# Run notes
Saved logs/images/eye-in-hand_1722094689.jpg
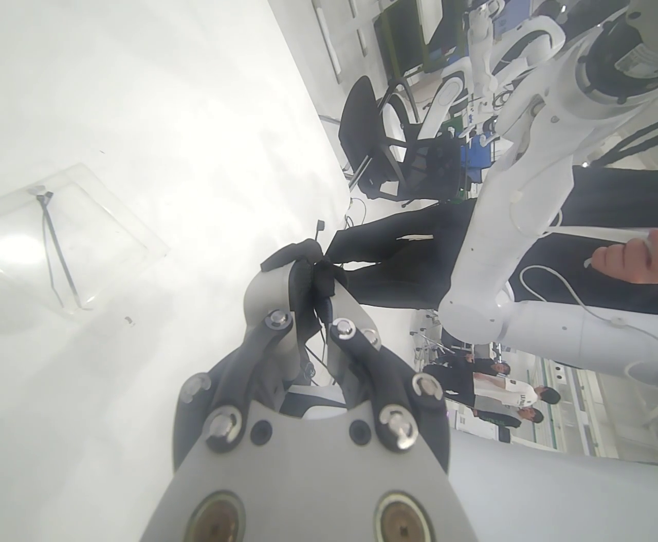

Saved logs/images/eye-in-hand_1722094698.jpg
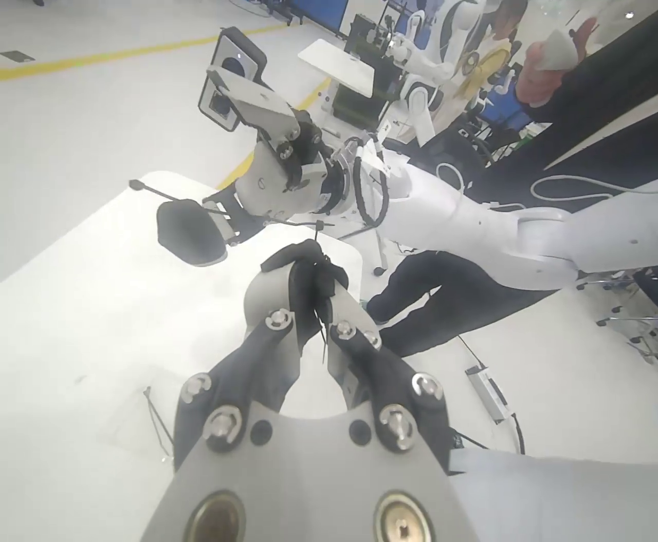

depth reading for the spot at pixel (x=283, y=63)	339 centimetres
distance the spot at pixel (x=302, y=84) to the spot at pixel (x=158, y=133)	242 centimetres
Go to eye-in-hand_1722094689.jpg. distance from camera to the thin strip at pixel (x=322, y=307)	11 centimetres
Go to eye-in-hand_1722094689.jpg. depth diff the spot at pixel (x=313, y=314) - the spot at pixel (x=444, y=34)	-218 centimetres
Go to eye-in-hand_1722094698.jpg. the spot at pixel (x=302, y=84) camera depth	318 centimetres
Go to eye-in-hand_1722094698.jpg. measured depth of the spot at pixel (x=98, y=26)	212 centimetres
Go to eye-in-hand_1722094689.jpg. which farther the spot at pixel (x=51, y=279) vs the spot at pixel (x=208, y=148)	the spot at pixel (x=208, y=148)
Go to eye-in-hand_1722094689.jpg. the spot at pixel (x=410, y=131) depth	206 centimetres
